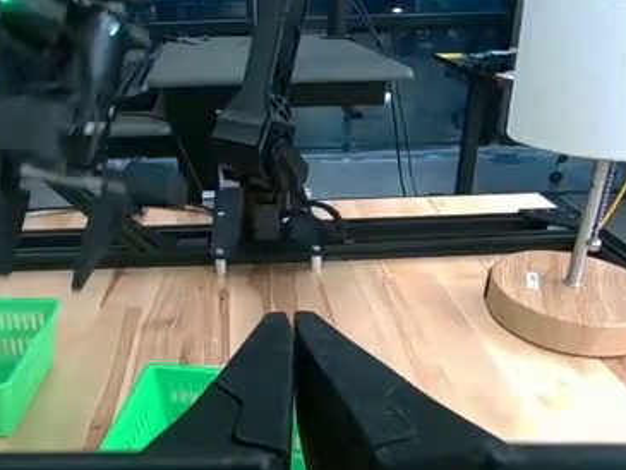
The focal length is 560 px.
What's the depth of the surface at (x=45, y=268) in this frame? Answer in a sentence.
Judging by eye, the surface at (x=45, y=268) is 59.8cm from the camera.
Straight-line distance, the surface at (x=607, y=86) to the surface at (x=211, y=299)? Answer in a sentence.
The Euclidean distance from the surface at (x=607, y=86) to the surface at (x=211, y=299) measures 37.8cm.
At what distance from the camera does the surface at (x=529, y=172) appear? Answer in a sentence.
Seen from the camera, the surface at (x=529, y=172) lies at a depth of 339.1cm.
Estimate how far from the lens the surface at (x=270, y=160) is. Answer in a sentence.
In camera coordinates, the surface at (x=270, y=160) has a depth of 58.2cm.
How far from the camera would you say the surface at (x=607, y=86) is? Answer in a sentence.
From where the picture was taken, the surface at (x=607, y=86) is about 41.4cm away.
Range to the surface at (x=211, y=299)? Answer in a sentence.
From the viewpoint of this photo, the surface at (x=211, y=299) is 55.5cm away.
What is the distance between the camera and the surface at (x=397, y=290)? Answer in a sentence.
From the viewpoint of this photo, the surface at (x=397, y=290) is 58.4cm away.
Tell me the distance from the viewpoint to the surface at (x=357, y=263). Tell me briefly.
The depth at the surface at (x=357, y=263) is 63.6cm.
